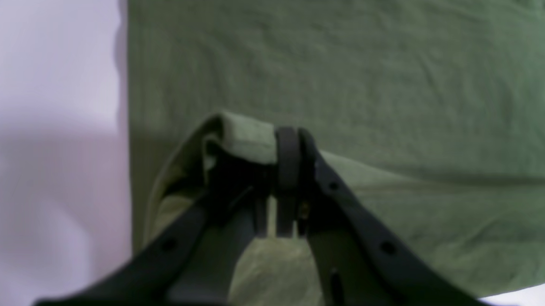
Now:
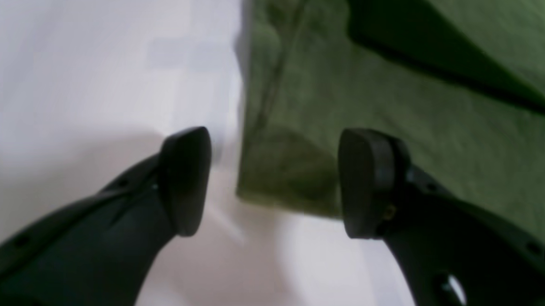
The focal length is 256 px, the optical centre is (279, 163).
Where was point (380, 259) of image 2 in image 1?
out of view
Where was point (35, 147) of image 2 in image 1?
out of view
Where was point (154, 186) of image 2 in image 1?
on the gripper
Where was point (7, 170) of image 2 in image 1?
out of view
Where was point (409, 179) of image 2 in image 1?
on the gripper
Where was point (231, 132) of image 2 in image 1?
[122, 255]
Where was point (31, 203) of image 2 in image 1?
out of view
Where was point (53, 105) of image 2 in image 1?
out of view
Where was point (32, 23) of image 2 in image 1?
out of view
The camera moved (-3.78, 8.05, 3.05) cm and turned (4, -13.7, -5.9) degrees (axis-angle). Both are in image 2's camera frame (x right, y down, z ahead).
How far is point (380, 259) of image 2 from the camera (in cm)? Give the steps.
Match in image 1: out of view, so can't triangulate
Estimated depth: about 12.3 cm
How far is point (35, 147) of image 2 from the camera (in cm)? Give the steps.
Match in image 1: out of view, so can't triangulate
Estimated depth: about 15.2 cm
